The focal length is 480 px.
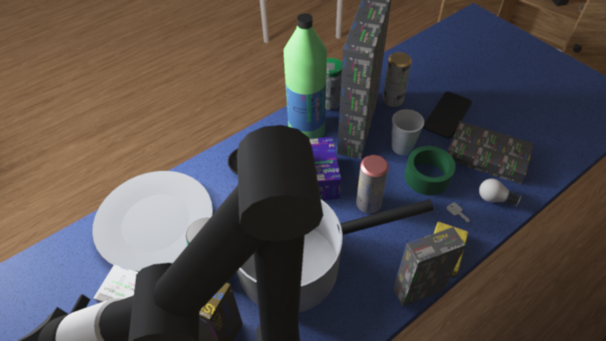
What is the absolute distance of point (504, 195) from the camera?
988 mm

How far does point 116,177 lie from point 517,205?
156.4 centimetres

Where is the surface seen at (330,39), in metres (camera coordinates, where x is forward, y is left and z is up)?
(2.525, -0.144, 0.687)

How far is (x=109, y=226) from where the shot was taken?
98.8 centimetres

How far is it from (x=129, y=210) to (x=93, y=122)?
1.330 metres

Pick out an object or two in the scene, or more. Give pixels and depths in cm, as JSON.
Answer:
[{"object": "phone", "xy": [447, 114], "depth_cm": 117.3}, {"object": "can", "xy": [372, 183], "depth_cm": 92.4}, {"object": "box", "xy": [491, 152], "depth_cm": 106.0}]

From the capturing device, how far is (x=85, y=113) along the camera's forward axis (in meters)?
2.217

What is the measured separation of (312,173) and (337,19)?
2.226 meters

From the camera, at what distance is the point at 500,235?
3.185 ft

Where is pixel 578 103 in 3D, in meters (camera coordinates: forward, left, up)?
(1.199, -0.688, 0.166)

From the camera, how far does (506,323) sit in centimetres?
157.4

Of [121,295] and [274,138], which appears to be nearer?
[274,138]

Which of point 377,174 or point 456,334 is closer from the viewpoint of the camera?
point 377,174

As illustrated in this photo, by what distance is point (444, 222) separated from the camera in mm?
992

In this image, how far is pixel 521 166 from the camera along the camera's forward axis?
1.035 metres

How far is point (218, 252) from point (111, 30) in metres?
2.564

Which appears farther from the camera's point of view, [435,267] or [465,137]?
[465,137]

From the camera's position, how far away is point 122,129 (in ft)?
7.049
